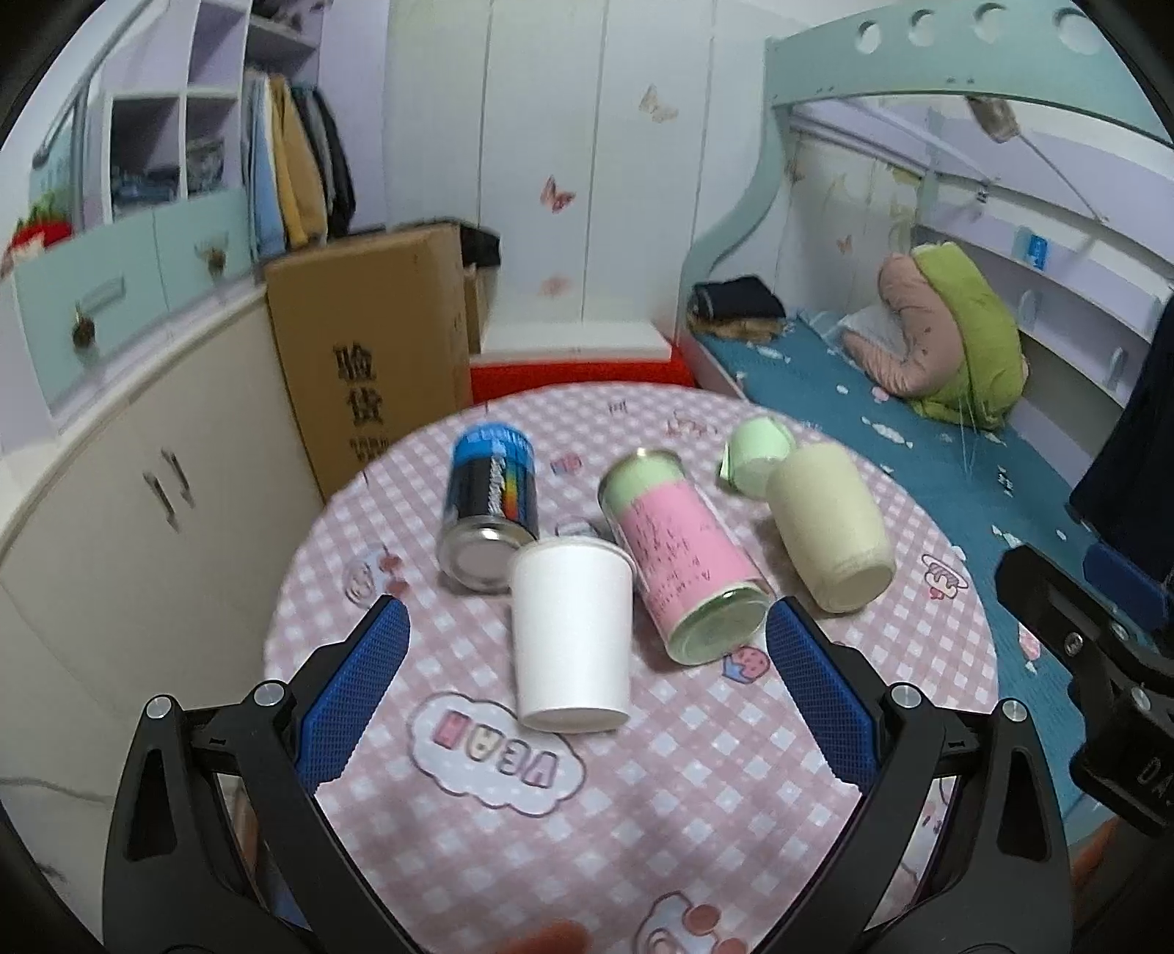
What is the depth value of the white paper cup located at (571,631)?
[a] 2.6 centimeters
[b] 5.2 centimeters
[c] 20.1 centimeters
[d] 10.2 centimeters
[c]
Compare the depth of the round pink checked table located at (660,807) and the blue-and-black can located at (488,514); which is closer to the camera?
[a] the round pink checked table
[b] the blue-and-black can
[a]
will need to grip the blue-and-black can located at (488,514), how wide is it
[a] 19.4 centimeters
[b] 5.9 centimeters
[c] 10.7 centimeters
[b]
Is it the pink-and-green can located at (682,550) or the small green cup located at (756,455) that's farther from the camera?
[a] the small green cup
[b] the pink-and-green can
[a]
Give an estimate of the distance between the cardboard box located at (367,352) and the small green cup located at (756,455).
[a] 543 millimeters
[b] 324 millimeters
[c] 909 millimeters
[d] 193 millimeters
[c]
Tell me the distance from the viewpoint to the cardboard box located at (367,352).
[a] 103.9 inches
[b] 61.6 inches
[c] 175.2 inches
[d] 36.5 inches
[d]
